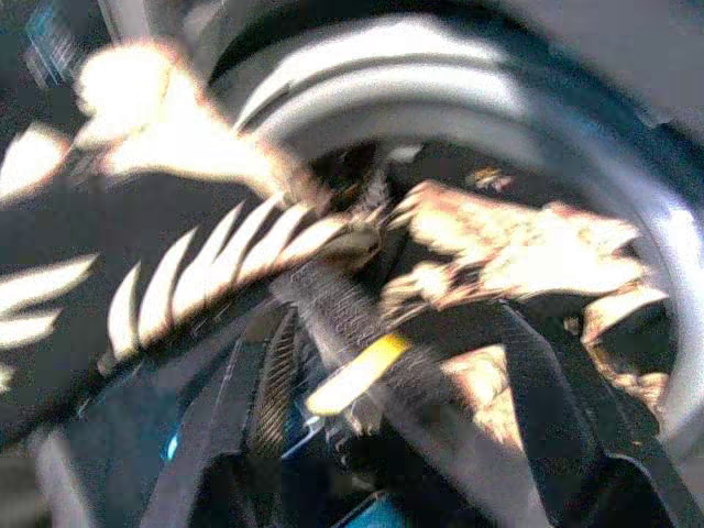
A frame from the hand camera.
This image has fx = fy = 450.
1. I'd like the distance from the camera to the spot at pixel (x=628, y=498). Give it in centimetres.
7 centimetres.
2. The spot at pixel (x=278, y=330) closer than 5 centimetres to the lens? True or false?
False.
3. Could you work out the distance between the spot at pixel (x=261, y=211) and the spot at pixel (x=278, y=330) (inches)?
2 inches.
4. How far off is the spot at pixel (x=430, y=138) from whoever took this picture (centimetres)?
44 centimetres.
